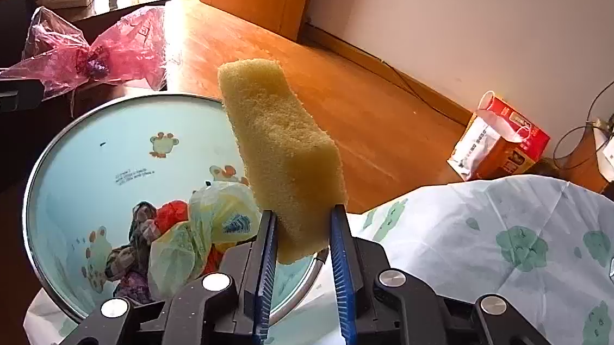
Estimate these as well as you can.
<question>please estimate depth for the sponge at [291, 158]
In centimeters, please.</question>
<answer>11.5 cm</answer>
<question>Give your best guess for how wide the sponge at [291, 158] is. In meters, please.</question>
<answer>0.033 m</answer>
